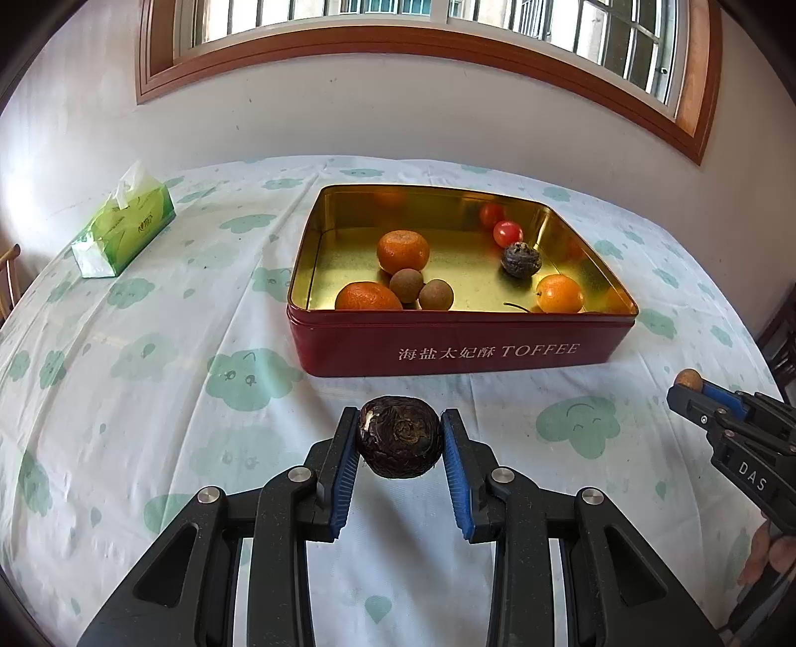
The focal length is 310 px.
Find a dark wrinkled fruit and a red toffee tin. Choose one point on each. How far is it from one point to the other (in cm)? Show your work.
Dark wrinkled fruit: pixel (399, 437), depth ≈ 10.2 cm
Red toffee tin: pixel (463, 344), depth ≈ 16.5 cm
Gap in the image plane ≈ 4.6 cm
Depth gap = 16.5 − 10.2 = 6.3 cm
Total distance = √(gap in the image plane² + depth gap²) = √(4.6² + 6.3²) = 7.8 cm
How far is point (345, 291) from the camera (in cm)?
17.9
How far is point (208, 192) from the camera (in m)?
0.37
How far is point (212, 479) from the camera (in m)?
0.12
